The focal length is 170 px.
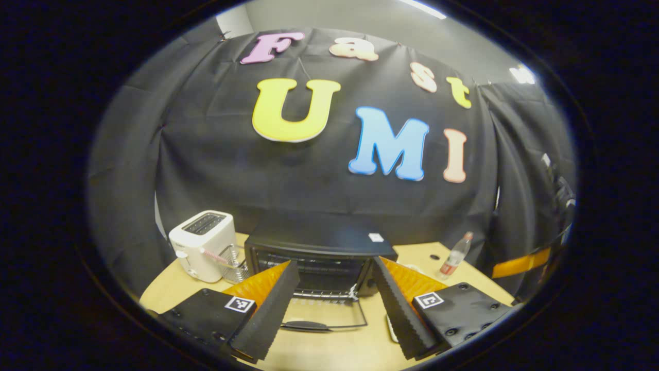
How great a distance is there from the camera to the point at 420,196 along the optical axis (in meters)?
0.69

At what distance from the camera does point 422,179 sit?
67.3cm

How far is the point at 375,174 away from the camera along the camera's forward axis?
0.66 metres

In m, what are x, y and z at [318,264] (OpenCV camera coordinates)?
(-0.029, 0.246, 0.432)

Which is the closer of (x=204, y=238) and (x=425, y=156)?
(x=204, y=238)

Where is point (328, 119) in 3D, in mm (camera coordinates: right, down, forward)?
(-3, -306, 589)

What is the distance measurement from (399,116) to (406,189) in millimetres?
372

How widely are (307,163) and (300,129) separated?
0.488 ft

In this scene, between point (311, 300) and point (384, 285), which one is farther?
point (311, 300)

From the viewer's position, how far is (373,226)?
490 millimetres

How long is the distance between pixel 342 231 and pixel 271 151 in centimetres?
41.9

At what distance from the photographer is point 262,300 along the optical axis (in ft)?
0.24

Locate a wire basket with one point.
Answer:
(234, 257)

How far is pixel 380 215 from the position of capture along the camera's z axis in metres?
0.69

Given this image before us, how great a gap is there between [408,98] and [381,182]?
475 millimetres

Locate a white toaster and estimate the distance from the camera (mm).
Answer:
(203, 245), 298 mm

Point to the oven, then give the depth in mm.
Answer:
(319, 252), 310 mm

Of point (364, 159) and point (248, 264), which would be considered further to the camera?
point (364, 159)

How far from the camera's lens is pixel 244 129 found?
1.809 feet

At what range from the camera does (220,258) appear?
1.054 feet
